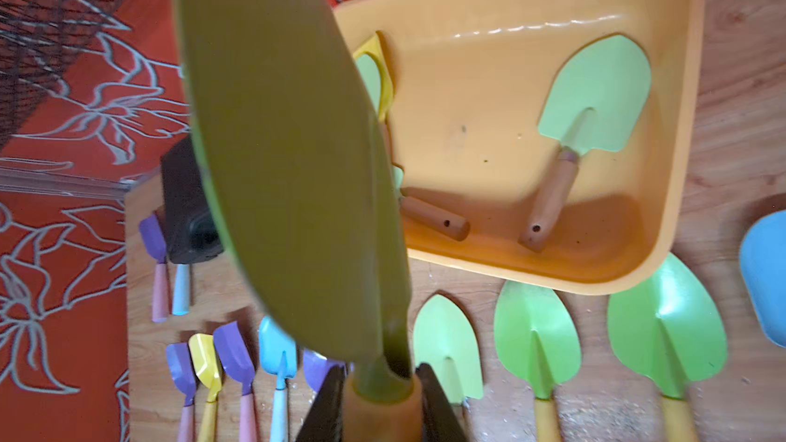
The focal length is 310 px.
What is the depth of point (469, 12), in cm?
32.6
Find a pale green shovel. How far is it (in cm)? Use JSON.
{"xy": [538, 343], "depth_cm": 29.4}
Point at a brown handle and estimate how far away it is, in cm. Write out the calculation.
Pixel: (556, 184)
Endpoints: (528, 248), (571, 151)
Apparent size = sqrt((571 - 528)^2 + (248 - 151)^2) = 106 px
Physical size: about 9.2 cm
Distance from the camera = focal length * physical size / apparent size = 310 * 9.2 / 106 = 26.9 cm
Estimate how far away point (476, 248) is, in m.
0.310
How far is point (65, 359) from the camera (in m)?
0.631
